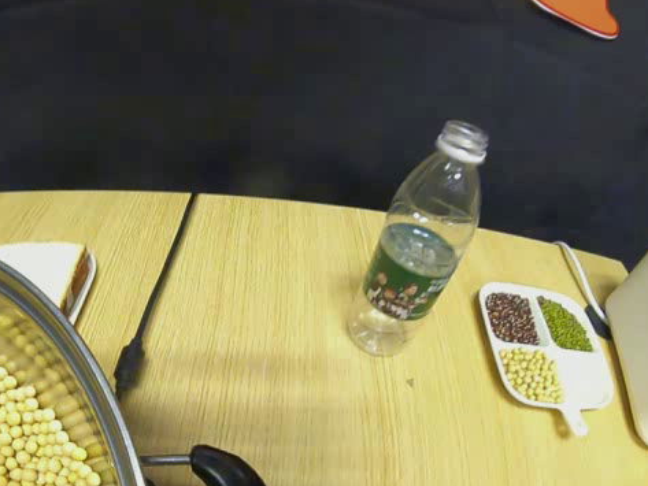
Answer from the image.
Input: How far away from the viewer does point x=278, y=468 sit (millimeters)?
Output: 304 millimeters.
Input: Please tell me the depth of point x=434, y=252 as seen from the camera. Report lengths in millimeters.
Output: 305 millimeters.
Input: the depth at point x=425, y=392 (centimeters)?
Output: 39.1 centimeters.
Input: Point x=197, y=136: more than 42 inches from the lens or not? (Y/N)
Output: N.
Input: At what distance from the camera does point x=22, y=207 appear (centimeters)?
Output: 48.3 centimeters.
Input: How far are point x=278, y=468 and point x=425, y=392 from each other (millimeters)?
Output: 160 millimeters.
